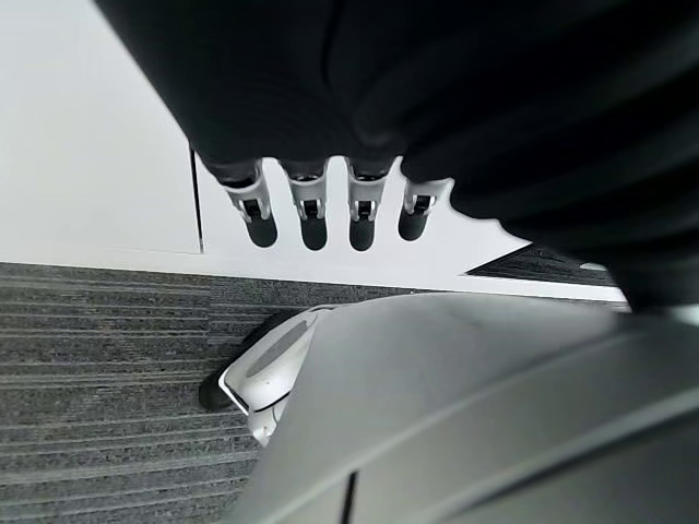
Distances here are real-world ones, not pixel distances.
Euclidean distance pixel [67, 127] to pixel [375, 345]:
289 mm
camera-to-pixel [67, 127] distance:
247 mm
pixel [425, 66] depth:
54 mm
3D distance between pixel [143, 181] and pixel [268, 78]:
326 mm
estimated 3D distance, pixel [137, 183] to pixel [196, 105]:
317 mm
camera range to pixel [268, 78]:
63 mm
